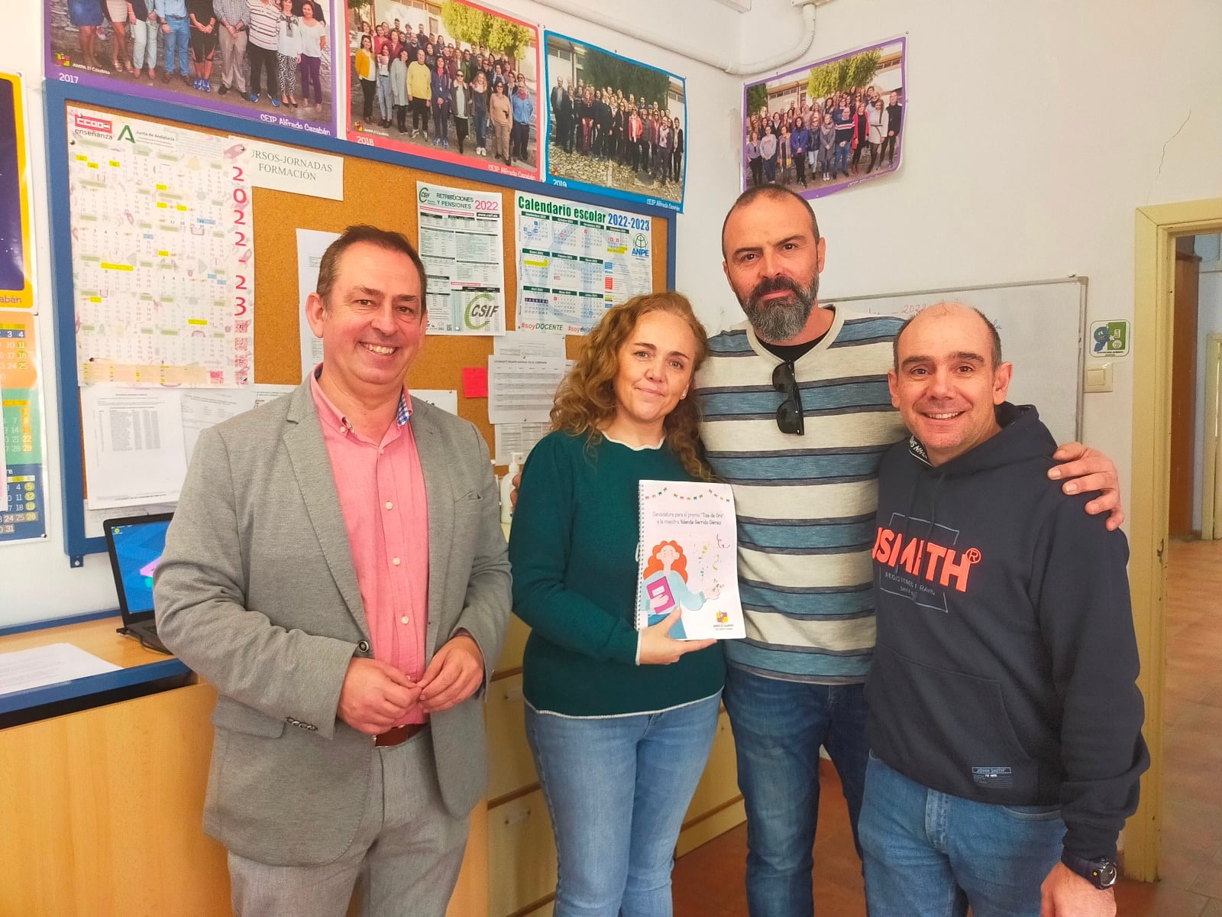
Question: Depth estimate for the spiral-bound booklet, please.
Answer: 1.69 m

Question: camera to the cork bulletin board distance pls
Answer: 2.14 m

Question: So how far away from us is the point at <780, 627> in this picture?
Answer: 1.73 m

